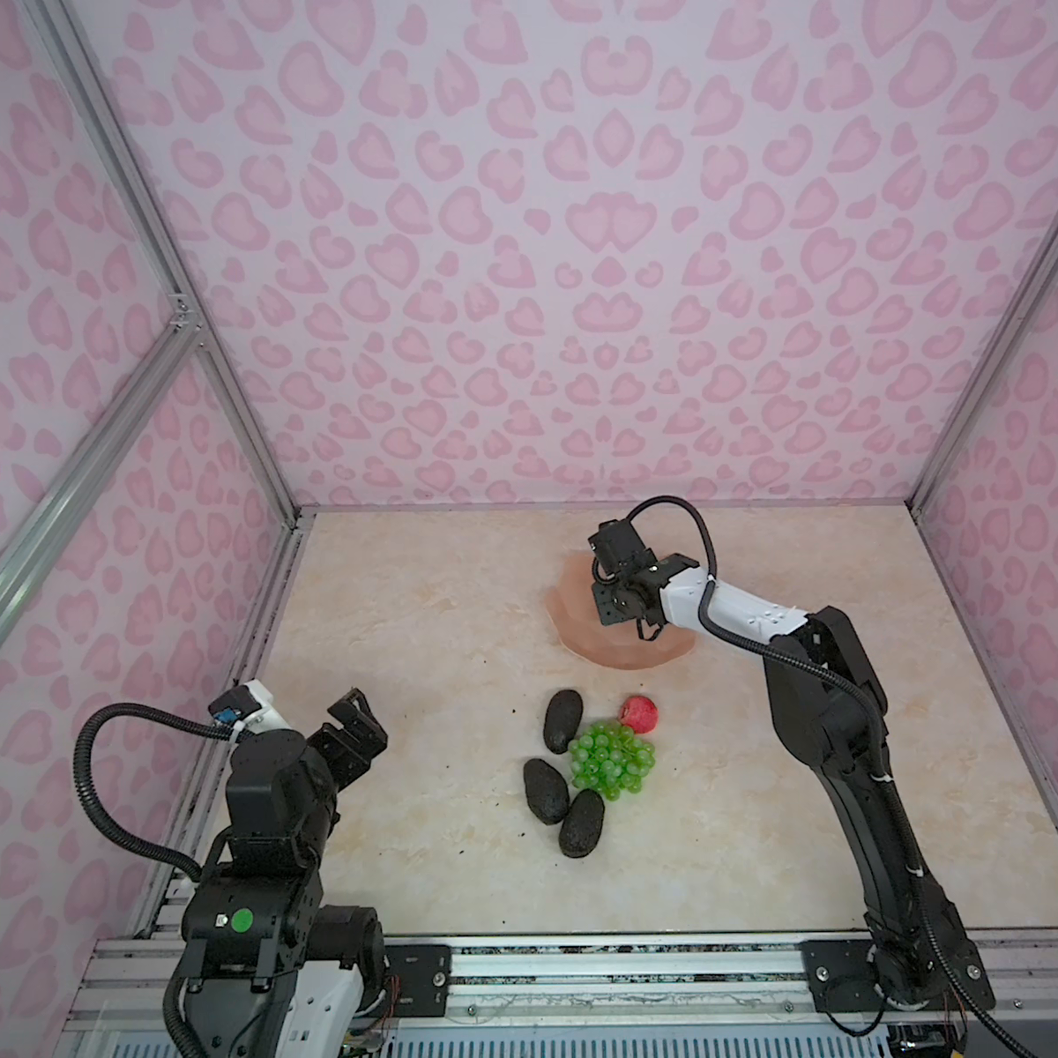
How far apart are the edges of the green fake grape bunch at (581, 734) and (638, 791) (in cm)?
10.4
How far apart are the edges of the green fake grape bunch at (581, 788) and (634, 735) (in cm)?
9.8
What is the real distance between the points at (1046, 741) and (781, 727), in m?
0.596
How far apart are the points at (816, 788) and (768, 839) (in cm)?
23.0
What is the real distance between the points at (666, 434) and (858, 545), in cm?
40.0
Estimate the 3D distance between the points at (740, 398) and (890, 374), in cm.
23.8
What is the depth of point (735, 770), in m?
0.913
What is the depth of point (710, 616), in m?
0.707
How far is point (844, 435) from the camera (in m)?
1.149
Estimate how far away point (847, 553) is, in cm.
117.9
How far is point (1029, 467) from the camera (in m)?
0.991
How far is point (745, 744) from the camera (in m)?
0.932
